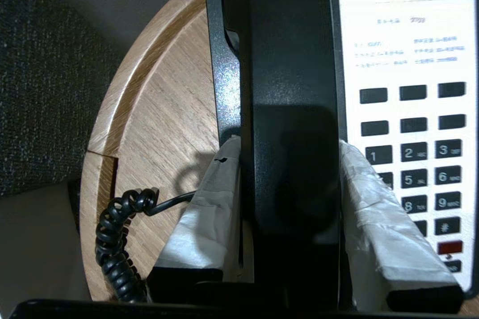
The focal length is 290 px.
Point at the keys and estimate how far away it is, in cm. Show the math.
Pixel: (422, 176)
Edge pixels: (401, 179), (426, 177)
Apparent span = √((426 - 401)² + (179 - 177)²) = 25 px
Real span ≈ 1.5 cm
Depth = focal length · real span / apparent span = 290 · 1.5 / 25 = 17.4 cm
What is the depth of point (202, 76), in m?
0.201
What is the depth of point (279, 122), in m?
0.095
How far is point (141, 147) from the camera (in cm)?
19.9
